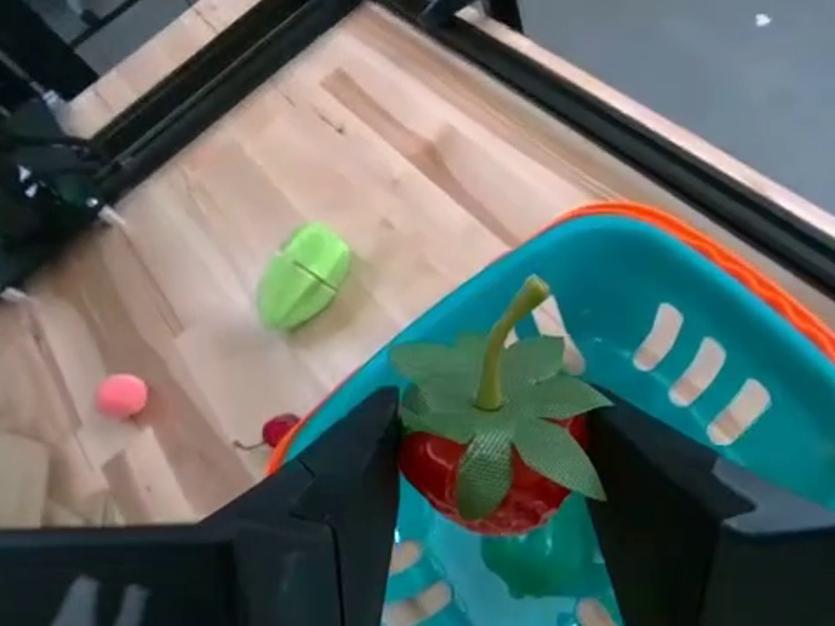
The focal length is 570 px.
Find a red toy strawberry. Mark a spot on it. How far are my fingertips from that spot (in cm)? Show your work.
Where the fingertips would meet: pixel (496, 410), depth ≈ 10.9 cm
Red toy strawberry: pixel (494, 463), depth ≈ 8.5 cm
Forward = object depth - fingertip depth = 8.5 - 10.9 = -2.4 cm
Right of the fingertips ≈ -0.3 cm
Down from the fingertips ≈ 0.4 cm
Distance = sqrt(forward^2 + right^2 + down^2) = sqrt((-2.4)^2 + (-0.3)^2 + 0.4^2) = 2.5 cm
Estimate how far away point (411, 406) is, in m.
0.097
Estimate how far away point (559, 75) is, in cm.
41.8
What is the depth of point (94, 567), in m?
0.035
